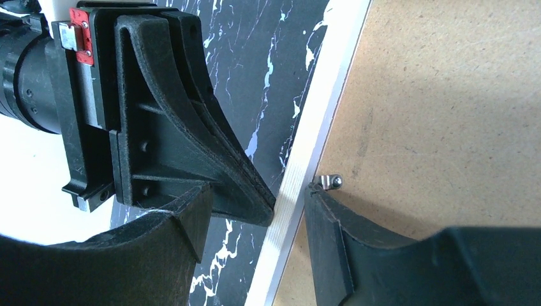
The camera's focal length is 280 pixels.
I want to know the distance between the gripper fingertips and the backing board located at x=446, y=95.
Answer: 9.7 cm
